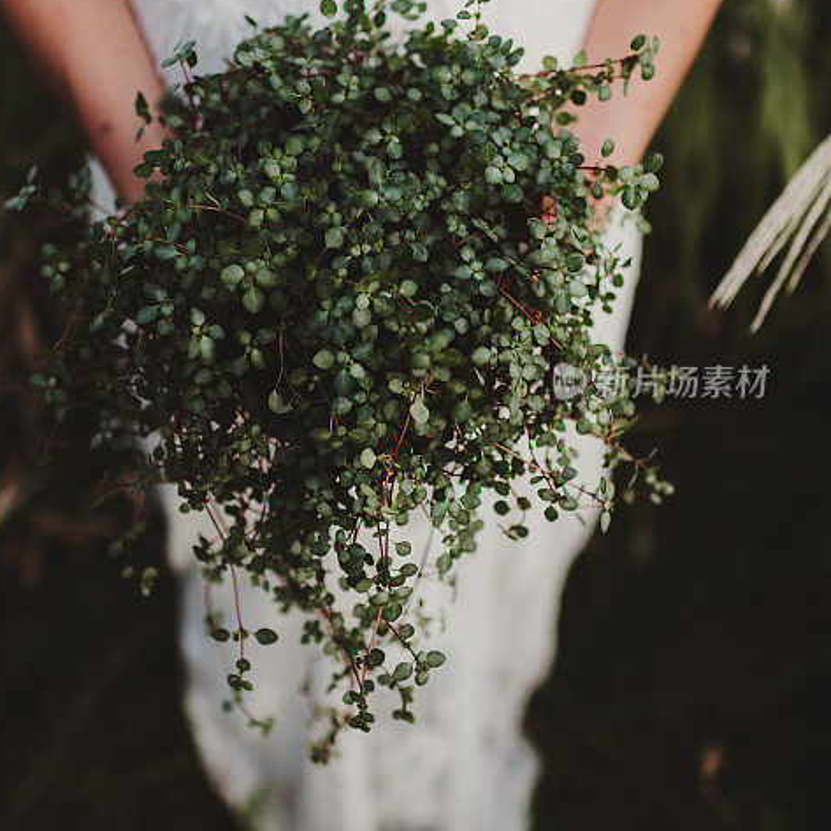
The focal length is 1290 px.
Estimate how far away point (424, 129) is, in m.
0.642
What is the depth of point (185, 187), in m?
0.627
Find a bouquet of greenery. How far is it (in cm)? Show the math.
Location: (348, 317)
Edge pixels: (264, 724), (419, 7)
Apparent size = √((419 − 264)² + (724 − 7)²) = 734 px
Actual size ≈ 36.0 cm
Depth = focal length × actual size ÷ apparent size = 1290 × 36.0 ÷ 734 = 63.3 cm
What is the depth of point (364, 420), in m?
0.595
